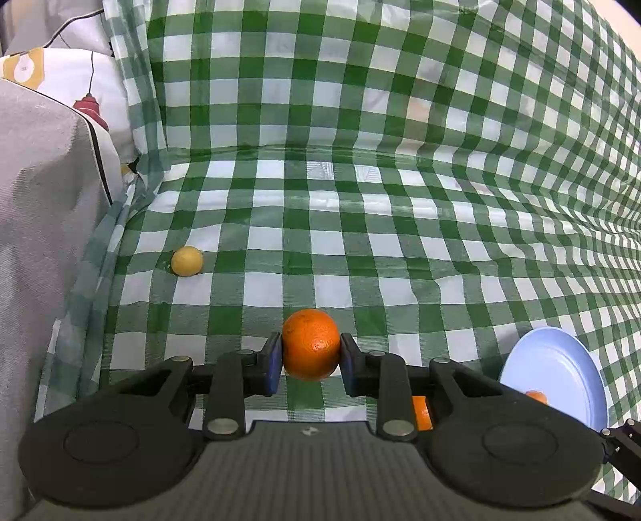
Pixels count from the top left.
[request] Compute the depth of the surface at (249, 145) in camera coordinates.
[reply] 13.4 inches.
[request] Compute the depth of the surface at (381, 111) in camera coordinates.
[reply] 12.9 inches.
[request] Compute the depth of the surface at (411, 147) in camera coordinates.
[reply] 14.2 inches.
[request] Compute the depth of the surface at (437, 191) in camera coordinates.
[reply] 13.9 inches.
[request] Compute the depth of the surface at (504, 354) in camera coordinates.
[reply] 9.4 inches.
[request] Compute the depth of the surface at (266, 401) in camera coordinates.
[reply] 7.7 inches.
